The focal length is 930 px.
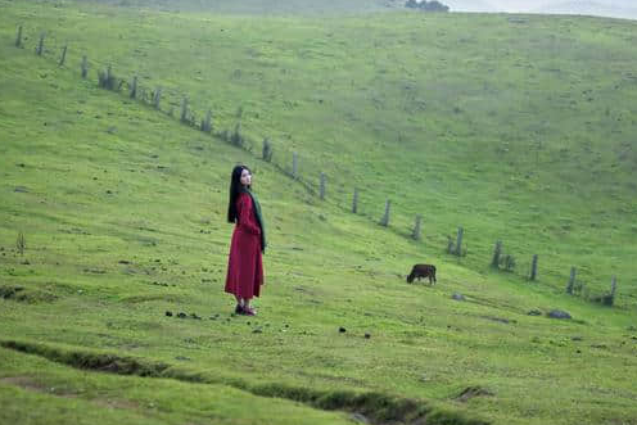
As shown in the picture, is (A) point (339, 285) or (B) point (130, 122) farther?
(B) point (130, 122)

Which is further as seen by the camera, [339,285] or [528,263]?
[528,263]

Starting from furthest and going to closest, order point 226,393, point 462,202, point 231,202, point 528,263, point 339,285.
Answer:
point 462,202, point 528,263, point 339,285, point 231,202, point 226,393

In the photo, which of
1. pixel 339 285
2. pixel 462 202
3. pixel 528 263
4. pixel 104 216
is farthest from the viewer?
pixel 462 202

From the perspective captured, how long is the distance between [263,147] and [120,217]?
2438 cm

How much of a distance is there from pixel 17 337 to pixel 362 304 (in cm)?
1407

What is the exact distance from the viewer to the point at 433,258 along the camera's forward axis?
51762mm

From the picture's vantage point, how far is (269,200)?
53543 millimetres

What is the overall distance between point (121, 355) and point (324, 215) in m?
36.3

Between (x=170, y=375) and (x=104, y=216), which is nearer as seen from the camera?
(x=170, y=375)

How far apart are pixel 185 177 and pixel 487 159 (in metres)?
29.8

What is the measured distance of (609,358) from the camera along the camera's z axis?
23.5 m

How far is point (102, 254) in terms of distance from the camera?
3299 cm

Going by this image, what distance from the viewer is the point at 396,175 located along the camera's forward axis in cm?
6970

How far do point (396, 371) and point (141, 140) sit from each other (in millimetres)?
44261

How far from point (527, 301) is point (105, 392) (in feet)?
101

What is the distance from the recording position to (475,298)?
1602 inches

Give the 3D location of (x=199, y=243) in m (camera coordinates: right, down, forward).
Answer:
(-5.00, 1.30, 39.49)

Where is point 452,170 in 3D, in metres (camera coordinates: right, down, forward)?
(10.42, -3.29, 72.33)

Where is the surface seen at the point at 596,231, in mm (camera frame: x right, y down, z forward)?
(18864, 1306, 62902)

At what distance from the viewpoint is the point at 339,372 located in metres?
18.2

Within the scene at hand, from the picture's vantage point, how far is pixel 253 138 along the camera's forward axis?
2690 inches

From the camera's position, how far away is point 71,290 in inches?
1020
